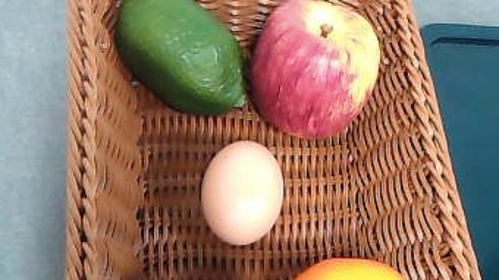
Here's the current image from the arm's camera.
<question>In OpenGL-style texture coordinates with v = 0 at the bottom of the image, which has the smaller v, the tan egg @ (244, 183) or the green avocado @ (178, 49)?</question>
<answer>The tan egg.</answer>
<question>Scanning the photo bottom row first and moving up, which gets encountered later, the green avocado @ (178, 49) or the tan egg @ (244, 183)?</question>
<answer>The green avocado.</answer>
